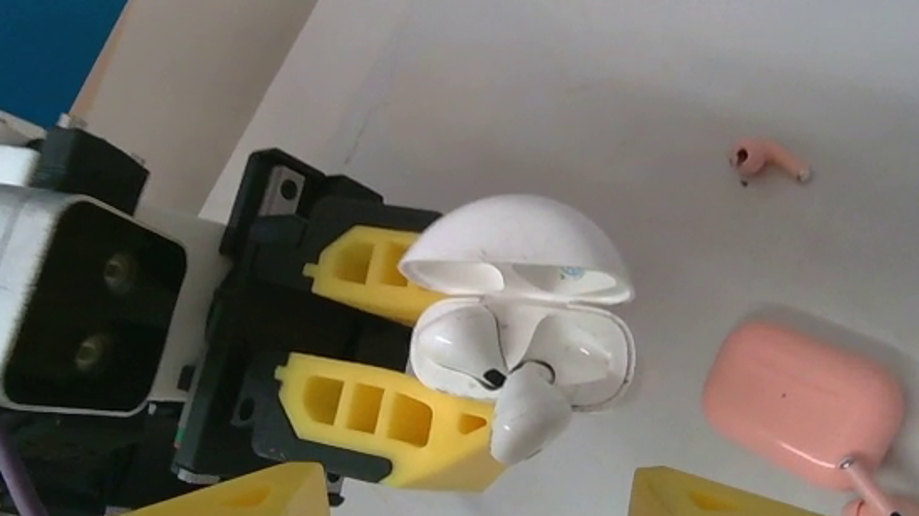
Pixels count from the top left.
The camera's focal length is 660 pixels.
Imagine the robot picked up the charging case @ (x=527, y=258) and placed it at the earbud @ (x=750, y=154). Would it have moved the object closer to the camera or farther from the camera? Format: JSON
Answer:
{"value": "farther"}
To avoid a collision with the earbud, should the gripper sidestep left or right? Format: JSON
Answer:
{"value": "left"}
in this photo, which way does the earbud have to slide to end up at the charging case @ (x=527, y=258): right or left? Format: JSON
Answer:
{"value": "left"}
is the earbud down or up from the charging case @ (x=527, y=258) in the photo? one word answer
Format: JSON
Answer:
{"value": "up"}
